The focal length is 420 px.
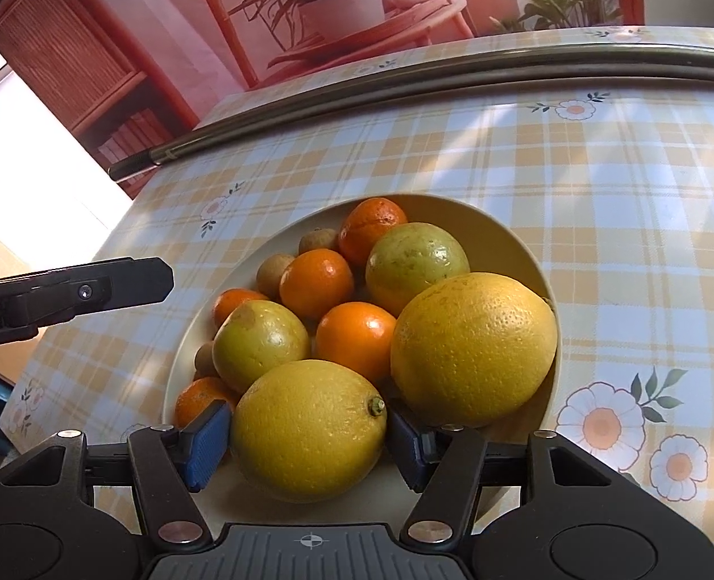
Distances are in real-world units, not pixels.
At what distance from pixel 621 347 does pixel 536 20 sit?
0.806 metres

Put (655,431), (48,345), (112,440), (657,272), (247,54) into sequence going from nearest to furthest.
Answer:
1. (655,431)
2. (657,272)
3. (112,440)
4. (48,345)
5. (247,54)

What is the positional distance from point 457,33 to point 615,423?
75.2 centimetres

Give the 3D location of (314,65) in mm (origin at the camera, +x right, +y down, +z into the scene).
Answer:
(-64, -390, 662)

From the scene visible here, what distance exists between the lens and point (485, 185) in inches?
10.00

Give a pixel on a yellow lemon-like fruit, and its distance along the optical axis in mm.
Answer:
[308,431], 114 mm

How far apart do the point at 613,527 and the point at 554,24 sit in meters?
0.936

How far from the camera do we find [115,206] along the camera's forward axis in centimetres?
116.0

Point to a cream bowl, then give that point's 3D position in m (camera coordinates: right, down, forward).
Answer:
(519, 251), at (0.073, -0.018, 0.181)

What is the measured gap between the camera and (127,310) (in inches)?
13.23

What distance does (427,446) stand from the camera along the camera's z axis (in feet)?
0.313

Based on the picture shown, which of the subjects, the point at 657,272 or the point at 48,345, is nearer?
the point at 657,272

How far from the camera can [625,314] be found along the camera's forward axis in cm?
16.7

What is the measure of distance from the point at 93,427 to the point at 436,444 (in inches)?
10.95

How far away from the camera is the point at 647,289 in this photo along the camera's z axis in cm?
16.9

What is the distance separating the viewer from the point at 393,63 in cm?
43.6

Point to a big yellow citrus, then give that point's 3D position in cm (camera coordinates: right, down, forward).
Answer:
[473, 348], at (3.8, 1.9, 13.5)

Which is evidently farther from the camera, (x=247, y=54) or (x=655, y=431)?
(x=247, y=54)

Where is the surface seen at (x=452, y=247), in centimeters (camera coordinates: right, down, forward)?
(4.2, -1.9, 18.5)

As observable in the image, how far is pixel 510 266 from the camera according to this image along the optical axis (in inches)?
7.26
